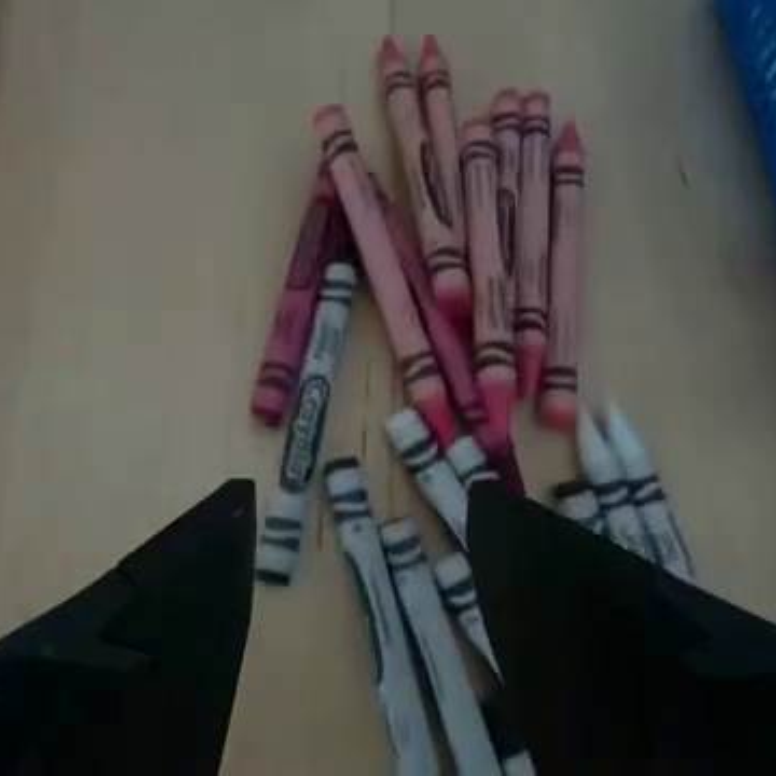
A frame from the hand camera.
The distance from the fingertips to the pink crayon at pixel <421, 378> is 0.065 m.
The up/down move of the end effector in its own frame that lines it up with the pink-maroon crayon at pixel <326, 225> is 0.035 m up.
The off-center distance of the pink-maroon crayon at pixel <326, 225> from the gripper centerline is 0.005 m to the left.
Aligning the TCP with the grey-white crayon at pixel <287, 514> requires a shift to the left.
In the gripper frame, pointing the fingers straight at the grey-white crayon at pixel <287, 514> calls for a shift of 0.014 m to the left and 0.023 m down.
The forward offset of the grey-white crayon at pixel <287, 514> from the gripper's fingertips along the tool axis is 0.041 m.
